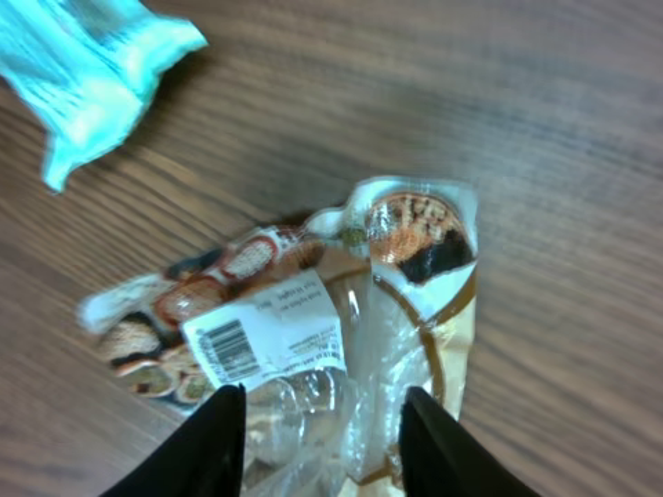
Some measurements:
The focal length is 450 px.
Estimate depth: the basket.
I can't tell, because I don't see any basket.
